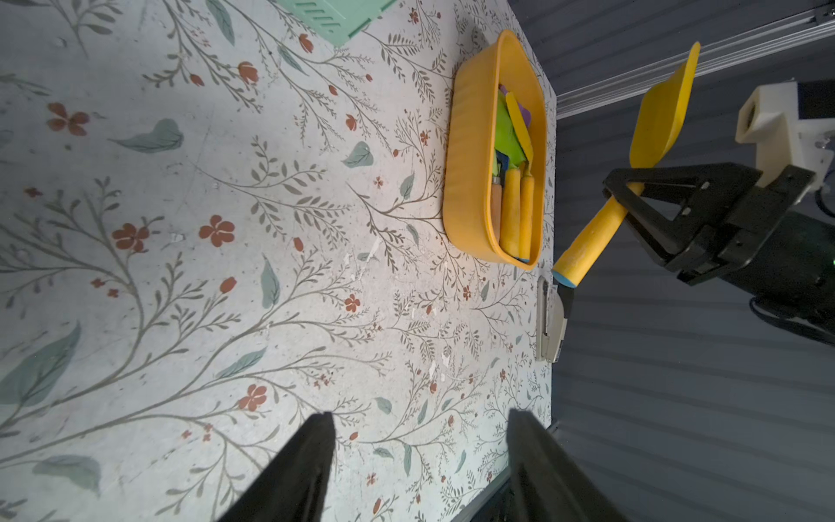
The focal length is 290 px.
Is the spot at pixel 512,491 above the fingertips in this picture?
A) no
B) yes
A
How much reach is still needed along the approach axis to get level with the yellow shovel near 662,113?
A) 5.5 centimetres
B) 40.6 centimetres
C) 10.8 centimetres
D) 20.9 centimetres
D
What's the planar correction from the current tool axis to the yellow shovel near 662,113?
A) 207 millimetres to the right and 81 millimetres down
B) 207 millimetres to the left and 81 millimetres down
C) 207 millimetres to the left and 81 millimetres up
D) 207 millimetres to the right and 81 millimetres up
D
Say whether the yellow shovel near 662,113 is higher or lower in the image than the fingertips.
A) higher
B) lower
A
